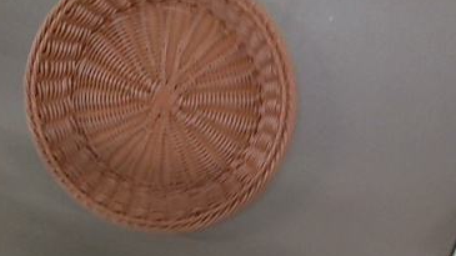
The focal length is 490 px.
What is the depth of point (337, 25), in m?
0.557
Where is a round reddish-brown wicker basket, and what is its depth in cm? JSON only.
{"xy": [161, 86], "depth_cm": 55.6}
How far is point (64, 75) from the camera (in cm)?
54.5
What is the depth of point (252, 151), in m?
0.553
